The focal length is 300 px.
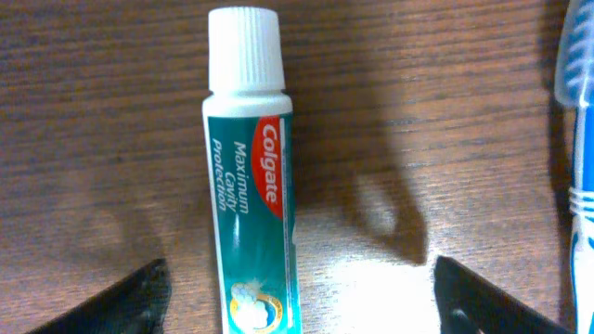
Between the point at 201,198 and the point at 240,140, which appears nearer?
the point at 240,140

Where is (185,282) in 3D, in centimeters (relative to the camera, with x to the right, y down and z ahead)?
(-3.7, 3.9, 10.0)

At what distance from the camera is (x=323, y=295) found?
0.343 feet

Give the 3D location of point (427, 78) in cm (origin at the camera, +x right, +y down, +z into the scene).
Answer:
(3.9, -2.6, 8.8)

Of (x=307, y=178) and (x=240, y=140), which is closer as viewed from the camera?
(x=240, y=140)

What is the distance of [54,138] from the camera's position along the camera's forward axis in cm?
8.7

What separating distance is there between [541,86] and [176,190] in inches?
4.56

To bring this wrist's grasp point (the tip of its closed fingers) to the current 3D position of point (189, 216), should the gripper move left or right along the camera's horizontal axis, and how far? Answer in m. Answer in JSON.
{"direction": "left", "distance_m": 0.033}

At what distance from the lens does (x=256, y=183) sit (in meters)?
0.071

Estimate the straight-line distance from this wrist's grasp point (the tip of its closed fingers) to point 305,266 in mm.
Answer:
8

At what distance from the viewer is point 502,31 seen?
0.086 meters

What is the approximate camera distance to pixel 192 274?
3.92 inches

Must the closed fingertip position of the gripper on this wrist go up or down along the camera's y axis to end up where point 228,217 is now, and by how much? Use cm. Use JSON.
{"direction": "up", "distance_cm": 2.2}

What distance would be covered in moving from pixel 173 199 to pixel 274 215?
3.8 cm

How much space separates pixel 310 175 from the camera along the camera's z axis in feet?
0.306

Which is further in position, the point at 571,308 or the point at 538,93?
the point at 571,308

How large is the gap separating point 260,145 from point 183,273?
0.058 meters

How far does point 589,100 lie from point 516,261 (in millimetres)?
57

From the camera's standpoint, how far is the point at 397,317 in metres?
0.108

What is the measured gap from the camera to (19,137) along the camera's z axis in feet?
0.282

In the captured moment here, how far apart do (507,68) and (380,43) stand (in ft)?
0.129

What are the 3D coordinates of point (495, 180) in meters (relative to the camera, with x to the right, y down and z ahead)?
(0.065, 0.005, 0.097)

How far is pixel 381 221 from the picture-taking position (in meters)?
0.099

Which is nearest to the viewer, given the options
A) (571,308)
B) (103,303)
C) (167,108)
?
(103,303)

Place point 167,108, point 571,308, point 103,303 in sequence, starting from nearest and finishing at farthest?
point 103,303, point 167,108, point 571,308

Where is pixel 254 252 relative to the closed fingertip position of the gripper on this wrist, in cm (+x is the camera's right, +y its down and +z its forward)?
(-1.0, -1.3, -1.8)

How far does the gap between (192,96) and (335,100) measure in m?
0.041
